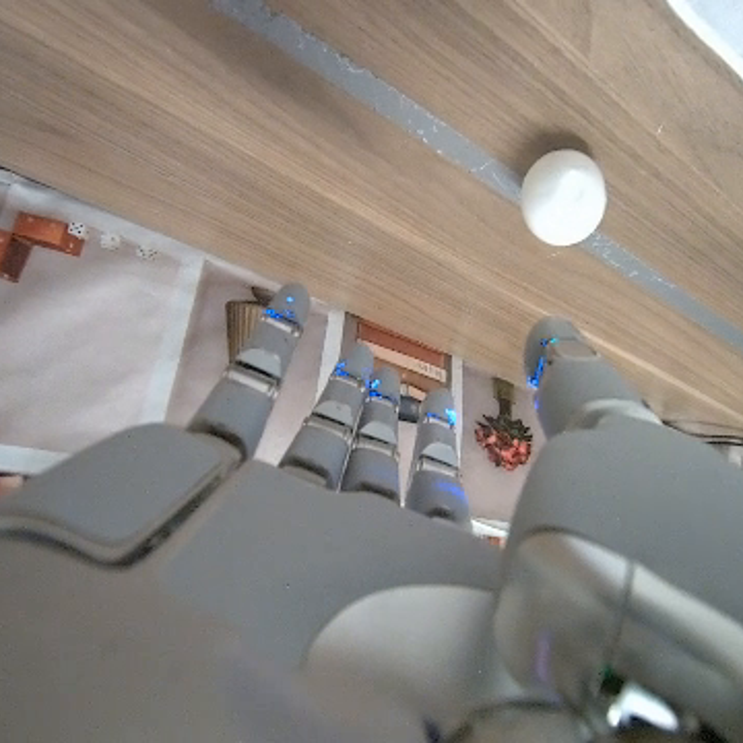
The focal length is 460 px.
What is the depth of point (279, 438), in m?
0.45
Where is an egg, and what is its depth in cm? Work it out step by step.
Position in the image: (564, 197)
Edge pixels: (531, 165), (596, 229)
Size in pixels = √((596 − 531)² + (229 − 165)²) = 91 px
Actual size ≈ 4.8 cm
Distance from the camera = focal length × actual size ÷ size in pixels = 460 × 4.8 ÷ 91 = 24.3 cm
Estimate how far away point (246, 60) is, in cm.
23.8
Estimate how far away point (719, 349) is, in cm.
44.1
